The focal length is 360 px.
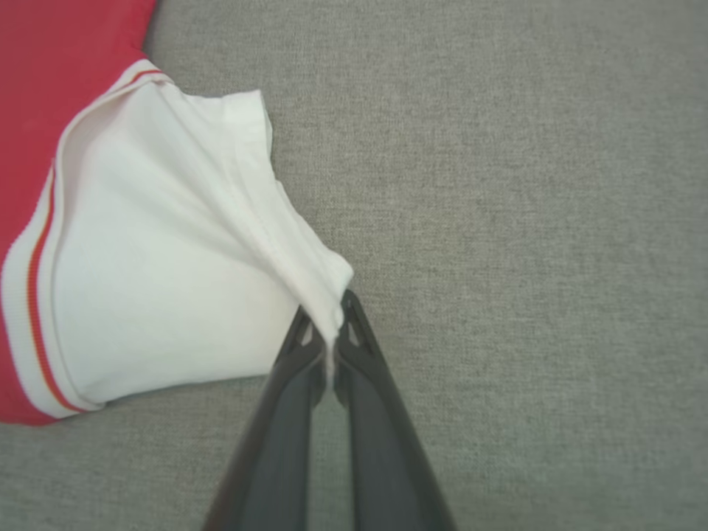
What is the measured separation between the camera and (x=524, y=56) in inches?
6.91

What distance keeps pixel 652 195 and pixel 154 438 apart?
0.214 m

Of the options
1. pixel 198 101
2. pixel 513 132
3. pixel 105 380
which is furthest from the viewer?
pixel 513 132

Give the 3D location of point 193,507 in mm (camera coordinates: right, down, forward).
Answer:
(-54, 82, 116)

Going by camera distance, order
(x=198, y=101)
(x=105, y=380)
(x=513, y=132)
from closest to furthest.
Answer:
(x=105, y=380)
(x=198, y=101)
(x=513, y=132)

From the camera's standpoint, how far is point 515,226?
0.483 ft

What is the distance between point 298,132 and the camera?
0.157 m

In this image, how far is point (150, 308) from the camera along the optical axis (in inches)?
4.63

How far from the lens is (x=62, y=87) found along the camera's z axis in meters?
0.158

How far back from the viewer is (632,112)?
0.552ft

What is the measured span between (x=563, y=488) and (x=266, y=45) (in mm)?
221

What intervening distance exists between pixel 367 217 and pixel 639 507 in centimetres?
13.4

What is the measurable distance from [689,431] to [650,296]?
1.87 inches

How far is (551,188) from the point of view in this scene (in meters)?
0.153

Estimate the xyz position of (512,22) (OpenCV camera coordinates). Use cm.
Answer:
(7.8, -12.0, 18.3)

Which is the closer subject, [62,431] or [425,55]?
[62,431]

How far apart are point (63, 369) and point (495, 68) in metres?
0.217

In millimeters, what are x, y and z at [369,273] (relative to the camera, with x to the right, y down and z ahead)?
(6, 3, 139)

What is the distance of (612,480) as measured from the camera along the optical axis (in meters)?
0.125

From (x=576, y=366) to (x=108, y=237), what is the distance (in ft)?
0.567

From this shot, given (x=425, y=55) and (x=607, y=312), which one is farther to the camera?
(x=425, y=55)

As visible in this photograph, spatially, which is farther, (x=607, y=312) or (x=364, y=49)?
(x=364, y=49)

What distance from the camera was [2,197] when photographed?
14.3 centimetres
